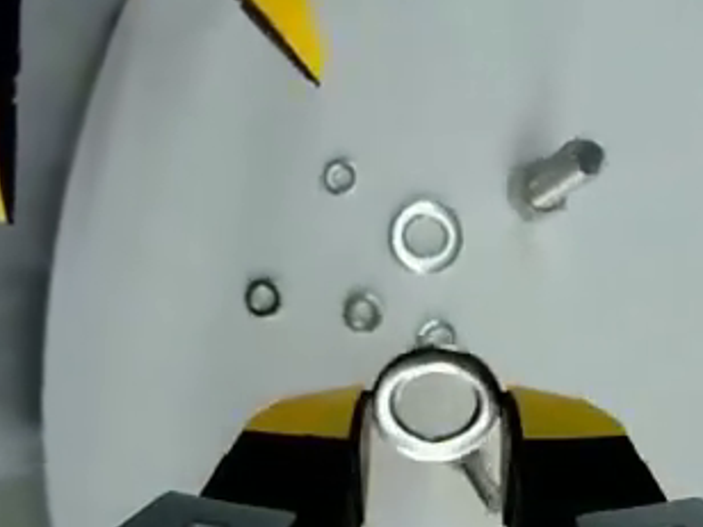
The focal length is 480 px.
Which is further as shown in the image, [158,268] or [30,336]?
[30,336]

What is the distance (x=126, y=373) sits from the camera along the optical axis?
0.237 metres

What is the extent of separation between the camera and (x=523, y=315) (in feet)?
0.771

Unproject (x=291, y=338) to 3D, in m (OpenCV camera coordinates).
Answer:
(-0.030, 0.037, 0.236)

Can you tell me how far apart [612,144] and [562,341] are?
0.115m

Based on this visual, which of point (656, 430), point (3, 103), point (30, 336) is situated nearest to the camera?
point (3, 103)

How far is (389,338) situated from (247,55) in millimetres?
170

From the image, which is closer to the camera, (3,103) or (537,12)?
(3,103)

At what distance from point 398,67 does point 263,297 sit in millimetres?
141

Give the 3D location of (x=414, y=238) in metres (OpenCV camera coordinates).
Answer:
(0.031, -0.012, 0.239)

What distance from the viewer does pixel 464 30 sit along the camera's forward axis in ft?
0.815

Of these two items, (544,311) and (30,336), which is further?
(30,336)

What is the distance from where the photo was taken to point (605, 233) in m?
0.237

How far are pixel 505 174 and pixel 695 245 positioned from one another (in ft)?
0.421

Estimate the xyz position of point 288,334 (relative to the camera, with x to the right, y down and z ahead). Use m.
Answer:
(-0.031, 0.035, 0.236)

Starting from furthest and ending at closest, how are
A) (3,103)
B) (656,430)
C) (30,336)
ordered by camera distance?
(30,336)
(656,430)
(3,103)

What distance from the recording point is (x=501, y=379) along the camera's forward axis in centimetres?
23.2

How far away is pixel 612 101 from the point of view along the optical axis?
9.59 inches

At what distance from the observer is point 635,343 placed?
0.232 metres

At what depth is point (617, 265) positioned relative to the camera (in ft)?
0.774

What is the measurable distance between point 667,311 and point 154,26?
0.347 meters

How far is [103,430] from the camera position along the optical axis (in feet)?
0.768

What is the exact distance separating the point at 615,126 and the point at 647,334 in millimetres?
122
